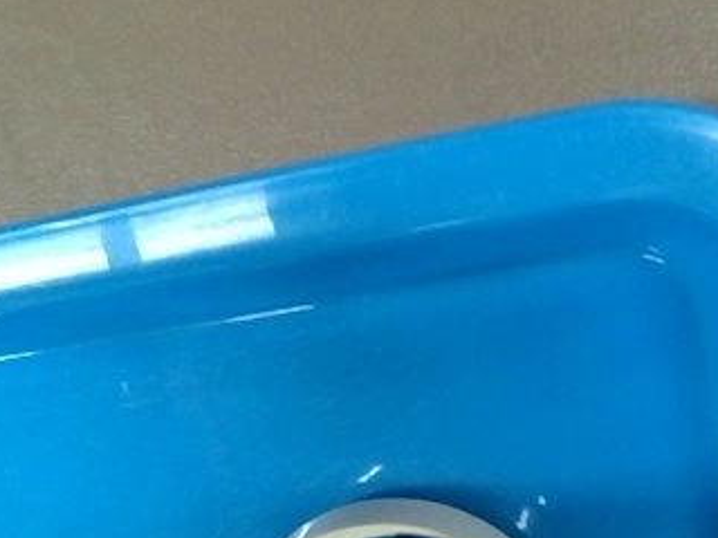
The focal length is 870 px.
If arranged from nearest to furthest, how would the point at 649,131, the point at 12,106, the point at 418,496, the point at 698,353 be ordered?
the point at 649,131
the point at 698,353
the point at 418,496
the point at 12,106

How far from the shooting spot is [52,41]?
182 mm

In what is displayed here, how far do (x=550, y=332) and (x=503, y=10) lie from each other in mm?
58

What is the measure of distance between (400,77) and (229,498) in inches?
3.56

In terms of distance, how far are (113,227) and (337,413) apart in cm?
5.6

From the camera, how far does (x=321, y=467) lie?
0.172m

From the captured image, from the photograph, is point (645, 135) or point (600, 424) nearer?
point (645, 135)

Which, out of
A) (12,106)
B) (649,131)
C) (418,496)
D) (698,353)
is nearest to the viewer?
(649,131)

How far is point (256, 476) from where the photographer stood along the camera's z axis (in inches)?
6.94

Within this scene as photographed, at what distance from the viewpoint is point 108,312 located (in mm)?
170

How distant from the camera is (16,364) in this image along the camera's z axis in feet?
0.615

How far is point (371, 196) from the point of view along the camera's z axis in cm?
13.1

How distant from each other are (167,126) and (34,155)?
0.031 meters

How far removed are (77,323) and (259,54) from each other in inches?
2.47

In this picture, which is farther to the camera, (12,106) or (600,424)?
(12,106)

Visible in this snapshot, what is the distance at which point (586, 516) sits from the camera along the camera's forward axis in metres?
0.156

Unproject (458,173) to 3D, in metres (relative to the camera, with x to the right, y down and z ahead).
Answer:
(0.015, -0.014, 0.127)

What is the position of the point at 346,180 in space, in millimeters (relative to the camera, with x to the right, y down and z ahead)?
(-1, -13, 131)

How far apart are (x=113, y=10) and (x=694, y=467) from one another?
14.0cm

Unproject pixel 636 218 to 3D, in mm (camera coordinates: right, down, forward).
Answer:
(42, -8, 129)

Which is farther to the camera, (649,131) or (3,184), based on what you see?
(3,184)

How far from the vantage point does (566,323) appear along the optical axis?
0.153m

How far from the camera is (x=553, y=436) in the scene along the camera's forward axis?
15.7 centimetres
